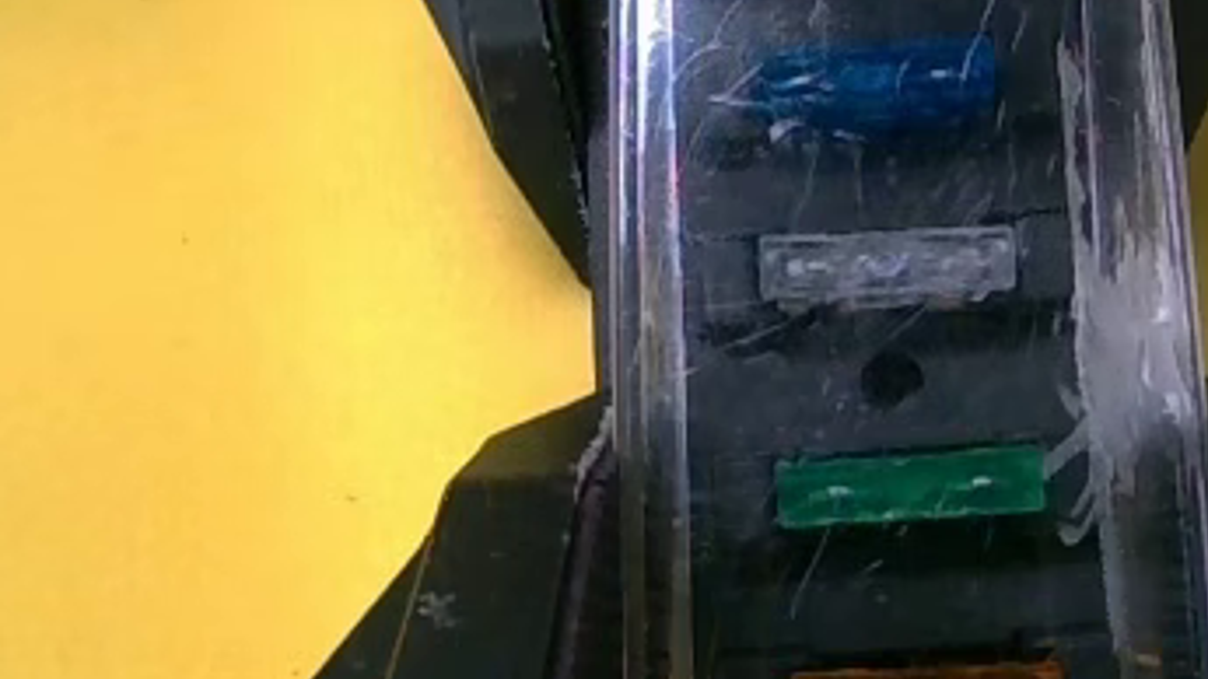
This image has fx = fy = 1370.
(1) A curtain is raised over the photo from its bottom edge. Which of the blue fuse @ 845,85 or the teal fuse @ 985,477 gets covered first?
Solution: The teal fuse.
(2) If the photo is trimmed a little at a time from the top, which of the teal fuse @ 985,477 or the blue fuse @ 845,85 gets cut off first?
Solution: The blue fuse.
